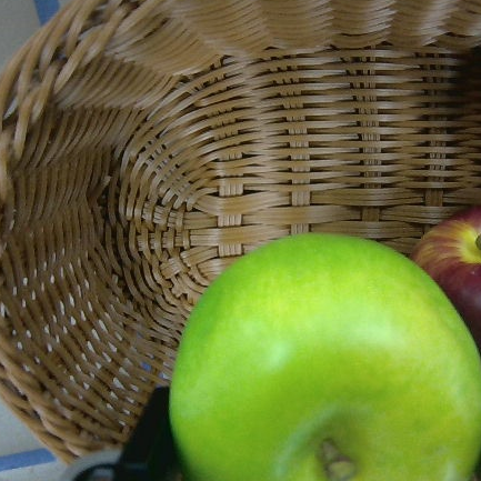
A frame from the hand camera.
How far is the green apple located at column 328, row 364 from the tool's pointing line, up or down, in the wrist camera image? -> up: 0.024 m
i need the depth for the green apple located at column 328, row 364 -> about 0.128 m
